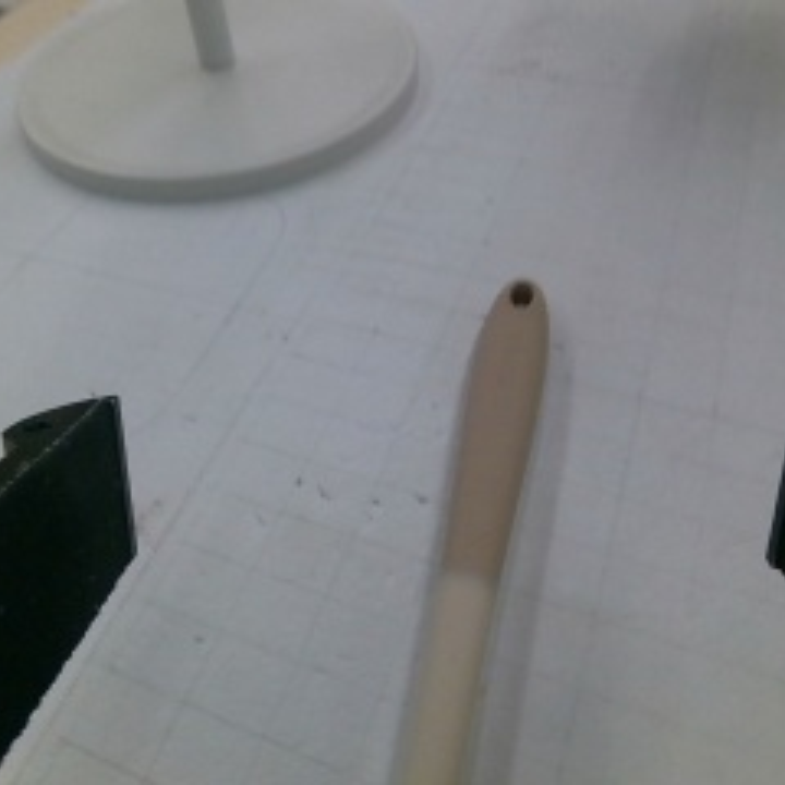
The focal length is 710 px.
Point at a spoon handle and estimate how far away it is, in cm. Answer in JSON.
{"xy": [485, 492], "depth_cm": 20.0}
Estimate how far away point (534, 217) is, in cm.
29.8
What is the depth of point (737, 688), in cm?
17.9
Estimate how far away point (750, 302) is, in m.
0.262
